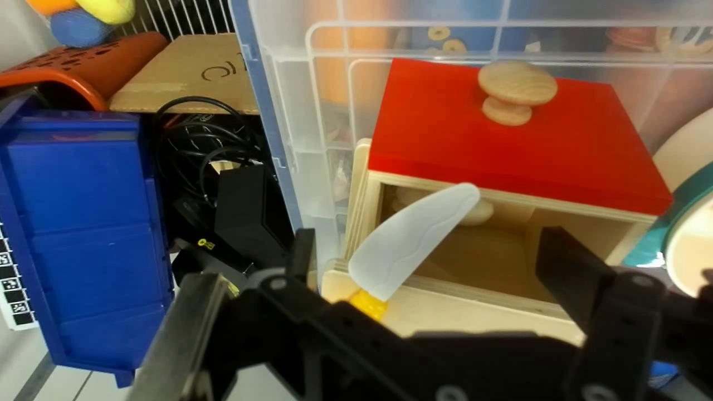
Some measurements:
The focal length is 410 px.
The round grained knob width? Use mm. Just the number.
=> 28
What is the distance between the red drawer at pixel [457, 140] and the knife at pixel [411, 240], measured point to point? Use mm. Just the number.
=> 47
